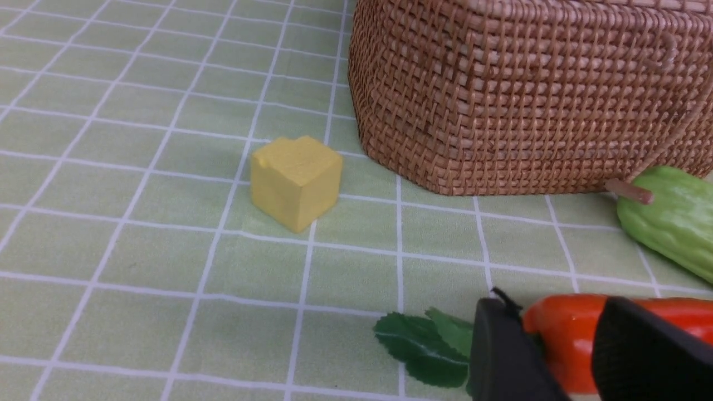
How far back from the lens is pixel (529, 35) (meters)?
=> I'd estimate 0.239 m.
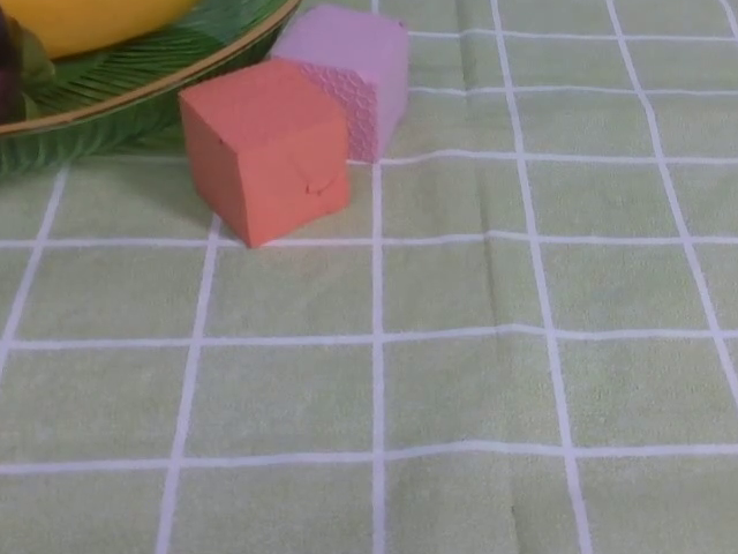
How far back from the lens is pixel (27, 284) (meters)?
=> I'd estimate 0.303 m.
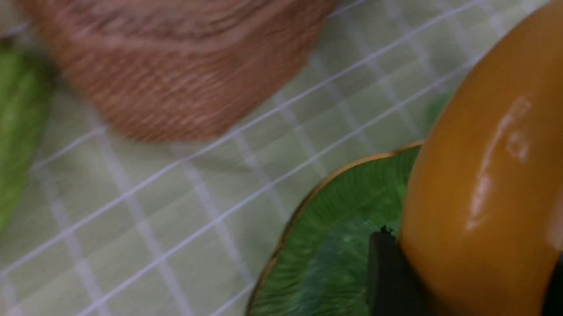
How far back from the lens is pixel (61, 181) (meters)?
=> I'd estimate 0.257 m.
